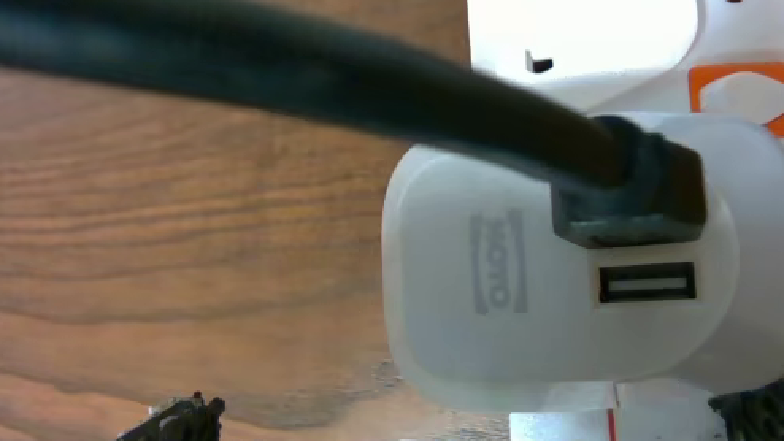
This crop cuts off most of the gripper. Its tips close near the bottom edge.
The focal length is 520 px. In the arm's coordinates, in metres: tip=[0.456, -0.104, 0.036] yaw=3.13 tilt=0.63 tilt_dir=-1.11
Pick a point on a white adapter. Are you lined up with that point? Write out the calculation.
White adapter: at (535, 321)
Spot straight below the gripper: (509, 390)
Error right in the image ≈ 0.018 m
Error up in the image ≈ 0.020 m
Image right, in the arm's axes = (cos(yaw), sin(yaw)) = (cos(3.13), sin(3.13)) = (-1.000, 0.012)
Image up, in the arm's axes = (-sin(yaw), cos(yaw)) = (-0.012, -1.000)
Move = error right * image right + error up * image up = 0.018 * (-1.000, 0.012) + 0.020 * (-0.012, -1.000) = (-0.018, -0.020) m
Goal = tip + move = (0.456, -0.104) + (-0.018, -0.020) = (0.438, -0.124) m
Length of the move = sqrt((-0.018)^2 + (-0.020)^2) = 0.027 m
Lined up (within 0.02 m)? 0.027 >= 0.02, so no
